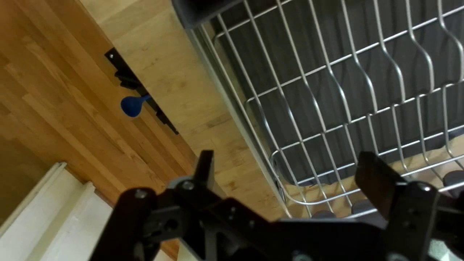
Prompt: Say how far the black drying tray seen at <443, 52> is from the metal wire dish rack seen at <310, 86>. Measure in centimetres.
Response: about 15.1 centimetres

